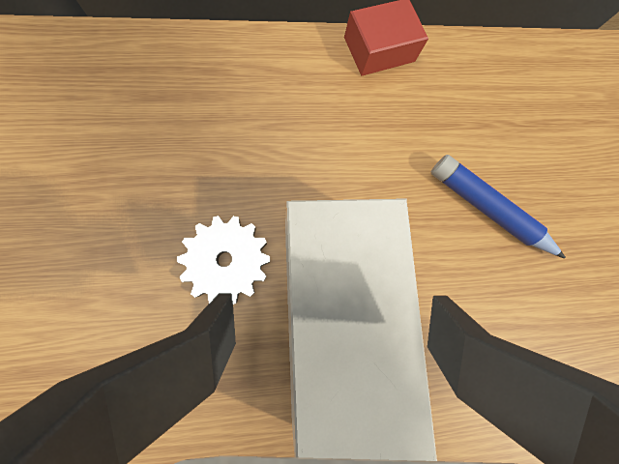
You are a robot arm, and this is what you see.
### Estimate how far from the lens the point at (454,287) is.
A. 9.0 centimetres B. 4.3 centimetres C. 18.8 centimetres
C.

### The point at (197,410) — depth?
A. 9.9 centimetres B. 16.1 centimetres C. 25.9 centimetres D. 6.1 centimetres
B.

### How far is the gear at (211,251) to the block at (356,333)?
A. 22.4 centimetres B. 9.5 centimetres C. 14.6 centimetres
B.

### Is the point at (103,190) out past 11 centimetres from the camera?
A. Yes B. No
A.

